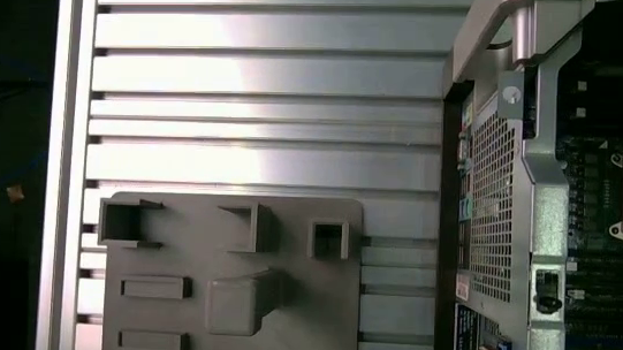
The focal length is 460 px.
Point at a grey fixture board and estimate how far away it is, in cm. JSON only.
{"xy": [233, 302], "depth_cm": 24.0}
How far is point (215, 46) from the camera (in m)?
0.397
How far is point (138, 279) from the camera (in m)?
0.374
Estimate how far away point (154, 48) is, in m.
0.402
